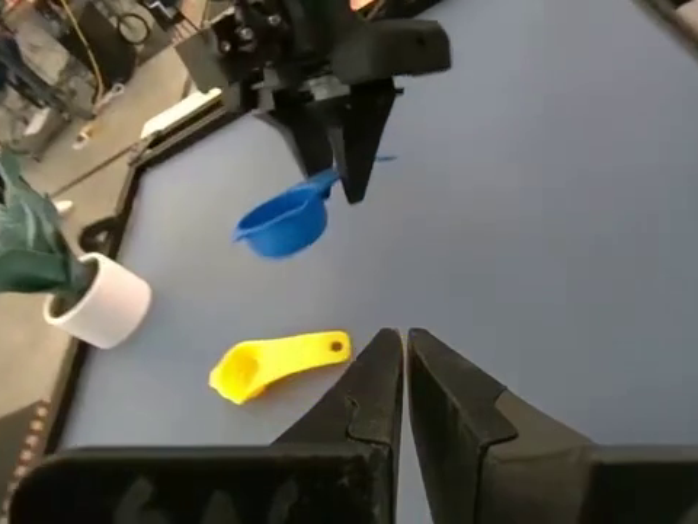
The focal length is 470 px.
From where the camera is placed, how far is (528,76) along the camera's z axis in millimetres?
491

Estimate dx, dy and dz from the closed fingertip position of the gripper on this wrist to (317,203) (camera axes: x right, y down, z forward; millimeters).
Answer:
(-33, -58, 192)

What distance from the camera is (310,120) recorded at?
0.334 m

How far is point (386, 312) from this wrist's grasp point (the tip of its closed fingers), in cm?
30.3

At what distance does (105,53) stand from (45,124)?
37.02 inches

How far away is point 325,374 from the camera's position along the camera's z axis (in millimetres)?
405

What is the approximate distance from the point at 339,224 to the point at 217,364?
7.58 inches

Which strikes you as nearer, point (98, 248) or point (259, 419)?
point (259, 419)

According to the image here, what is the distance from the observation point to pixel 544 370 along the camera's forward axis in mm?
314

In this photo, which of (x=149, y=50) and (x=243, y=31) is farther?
(x=149, y=50)

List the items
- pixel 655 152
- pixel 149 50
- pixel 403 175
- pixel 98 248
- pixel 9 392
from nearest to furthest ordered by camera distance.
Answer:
pixel 655 152 → pixel 403 175 → pixel 98 248 → pixel 9 392 → pixel 149 50

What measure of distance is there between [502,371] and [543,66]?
33.9 cm

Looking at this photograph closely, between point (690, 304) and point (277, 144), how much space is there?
20.99 inches

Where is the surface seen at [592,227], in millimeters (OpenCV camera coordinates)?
(187, -26, 357)

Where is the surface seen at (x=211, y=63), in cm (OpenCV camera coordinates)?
(-7.7, -11.1, 26.4)

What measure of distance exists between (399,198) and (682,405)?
0.302 meters

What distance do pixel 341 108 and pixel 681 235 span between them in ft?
0.817

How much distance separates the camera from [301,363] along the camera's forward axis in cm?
40.5

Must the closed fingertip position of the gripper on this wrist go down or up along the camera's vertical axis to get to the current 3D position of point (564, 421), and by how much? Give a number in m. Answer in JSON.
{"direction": "down", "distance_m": 0.080}

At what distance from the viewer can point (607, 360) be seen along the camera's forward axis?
29.6 cm

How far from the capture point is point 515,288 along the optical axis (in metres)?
0.361

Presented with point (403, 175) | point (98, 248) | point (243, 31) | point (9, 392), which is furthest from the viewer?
point (9, 392)

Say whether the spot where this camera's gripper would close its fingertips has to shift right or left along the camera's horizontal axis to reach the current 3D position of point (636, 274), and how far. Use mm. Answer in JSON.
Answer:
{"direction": "right", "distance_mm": 186}

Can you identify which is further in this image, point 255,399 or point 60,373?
point 60,373

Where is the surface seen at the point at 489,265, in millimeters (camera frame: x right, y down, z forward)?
(115, 3, 384)

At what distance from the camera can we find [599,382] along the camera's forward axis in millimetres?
291

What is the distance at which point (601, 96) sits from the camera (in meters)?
0.427
